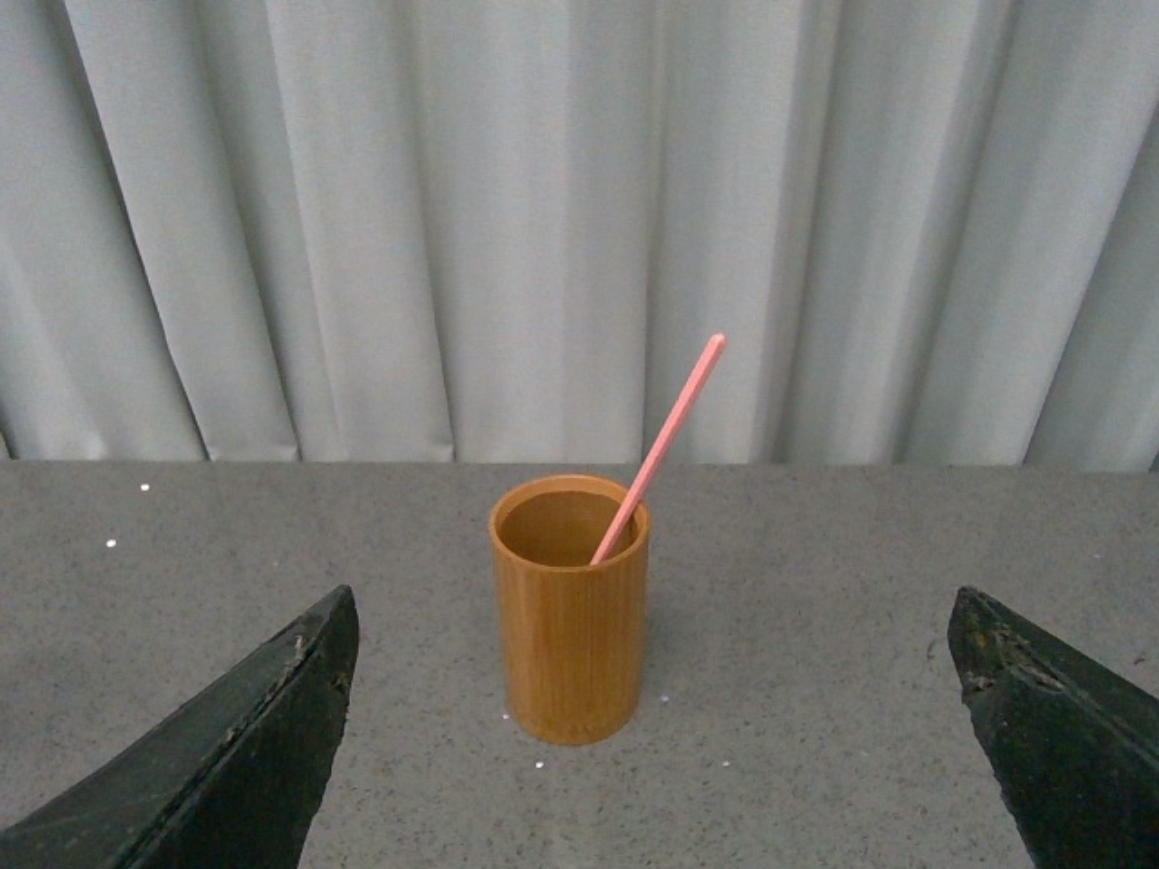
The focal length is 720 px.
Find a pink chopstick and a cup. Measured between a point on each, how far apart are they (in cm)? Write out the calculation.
Pink chopstick: pixel (714, 348), depth ≈ 35.8 cm
Cup: pixel (569, 614), depth ≈ 34.9 cm
Difference across the image ≈ 14.8 cm
Depth difference = 35.8 - 34.9 = 0.9 cm
Distance = √(difference across the image² + depth difference²) = √(14.8² + 0.9²) = 14.8 cm
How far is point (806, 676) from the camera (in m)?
0.445
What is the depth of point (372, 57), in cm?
48.2
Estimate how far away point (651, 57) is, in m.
0.503
